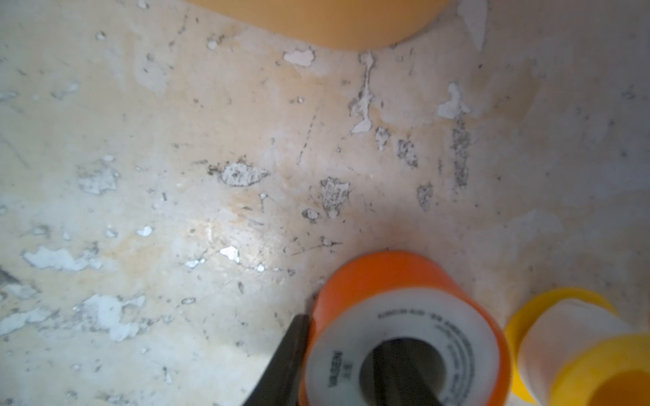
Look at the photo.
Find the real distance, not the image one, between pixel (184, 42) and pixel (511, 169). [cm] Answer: ~13.0 cm.
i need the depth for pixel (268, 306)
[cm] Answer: ~9.7 cm.
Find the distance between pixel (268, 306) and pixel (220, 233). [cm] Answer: ~3.5 cm.
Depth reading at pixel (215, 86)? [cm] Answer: ~8.2 cm.
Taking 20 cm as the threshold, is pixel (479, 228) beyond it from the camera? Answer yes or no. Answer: No.
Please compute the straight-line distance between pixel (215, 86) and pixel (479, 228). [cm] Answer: ~11.4 cm.
